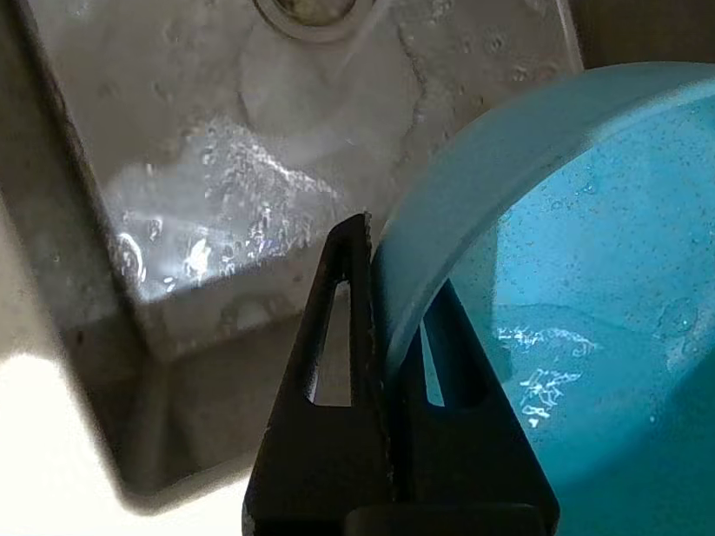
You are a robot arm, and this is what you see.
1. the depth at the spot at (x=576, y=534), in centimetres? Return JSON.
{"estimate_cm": 15.7}
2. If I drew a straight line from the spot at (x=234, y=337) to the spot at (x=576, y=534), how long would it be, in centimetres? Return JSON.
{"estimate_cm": 33.6}
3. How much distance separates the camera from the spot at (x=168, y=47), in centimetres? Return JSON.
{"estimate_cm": 43.6}
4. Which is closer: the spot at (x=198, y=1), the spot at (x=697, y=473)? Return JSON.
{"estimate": "spot at (x=697, y=473)"}
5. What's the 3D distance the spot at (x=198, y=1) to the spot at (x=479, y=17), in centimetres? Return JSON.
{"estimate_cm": 24.1}
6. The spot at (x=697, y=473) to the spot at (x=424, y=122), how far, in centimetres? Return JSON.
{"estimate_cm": 37.1}
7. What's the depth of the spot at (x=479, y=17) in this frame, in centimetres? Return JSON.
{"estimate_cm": 49.5}
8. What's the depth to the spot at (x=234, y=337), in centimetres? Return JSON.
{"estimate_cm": 45.2}
